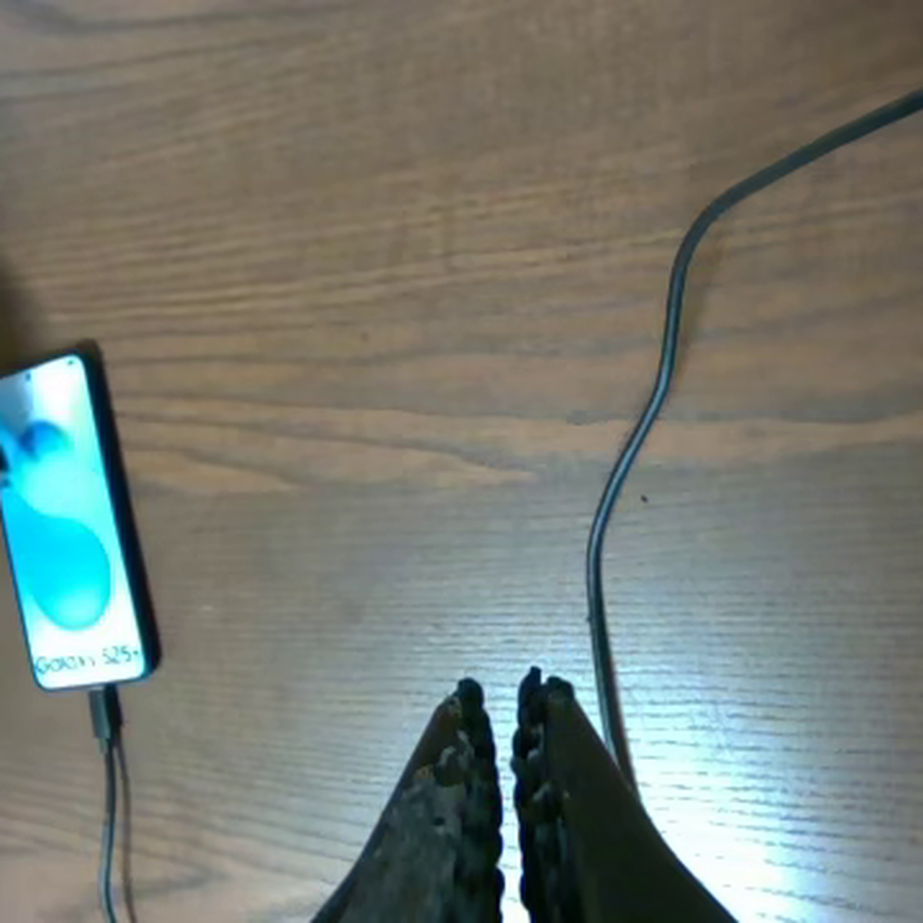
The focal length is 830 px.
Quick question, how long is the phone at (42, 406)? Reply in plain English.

About 6.1 inches.

